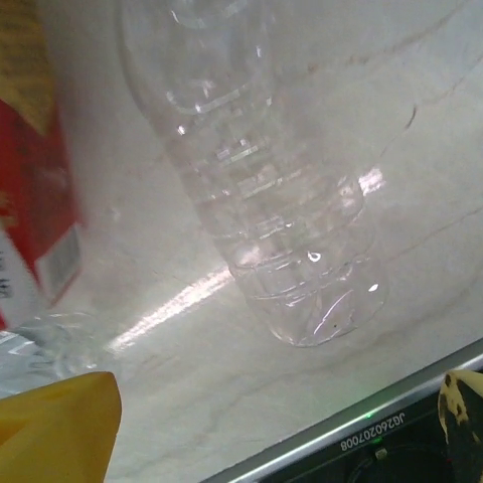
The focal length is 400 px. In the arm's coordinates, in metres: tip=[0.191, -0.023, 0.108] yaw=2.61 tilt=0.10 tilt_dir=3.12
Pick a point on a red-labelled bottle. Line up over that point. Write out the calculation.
Red-labelled bottle: at (6, 201)
Where the gripper would land: (259, 234)
Offset right in the image ≈ -0.072 m
Offset up in the image ≈ 0.036 m
Image right, in the arm's axes = (cos(yaw), sin(yaw)) = (cos(2.61), sin(2.61)) = (-0.862, 0.507)
Image up, in the arm's axes = (-sin(yaw), cos(yaw)) = (-0.507, -0.862)
Move = offset right * image right + offset up * image up = -0.072 * (-0.862, 0.507) + 0.036 * (-0.507, -0.862) = (0.044, -0.068) m
Target = tip + move = (0.191, -0.023) + (0.044, -0.068) = (0.235, -0.091) m
Distance to move = sqrt(0.044^2 + (-0.068)^2) = 0.081 m
Lined up to begin with (within 0.02 m)? 0.081 >= 0.02, so no
